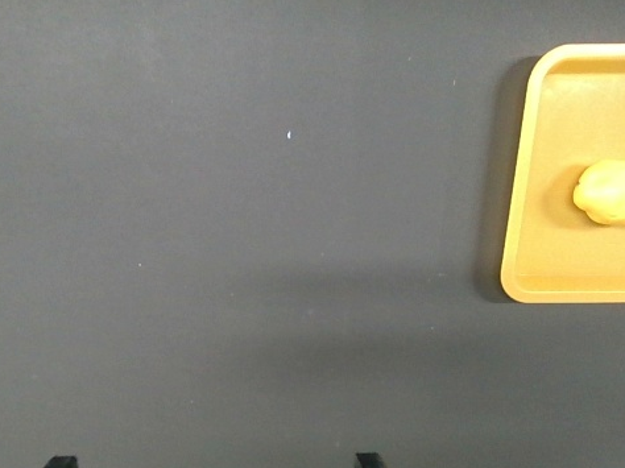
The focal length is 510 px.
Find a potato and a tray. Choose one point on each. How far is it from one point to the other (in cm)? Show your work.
Potato: pixel (619, 191), depth ≈ 51.9 cm
Tray: pixel (524, 174), depth ≈ 52.6 cm
Difference in the image plane ≈ 9.6 cm
Depth difference = 52.6 − 51.9 = 0.7 cm
Straight-line distance = √(difference in the image plane² + depth difference²) = √(9.6² + 0.7²) = 9.6 cm
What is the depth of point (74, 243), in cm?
57.6
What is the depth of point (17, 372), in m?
0.624
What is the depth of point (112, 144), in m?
0.545
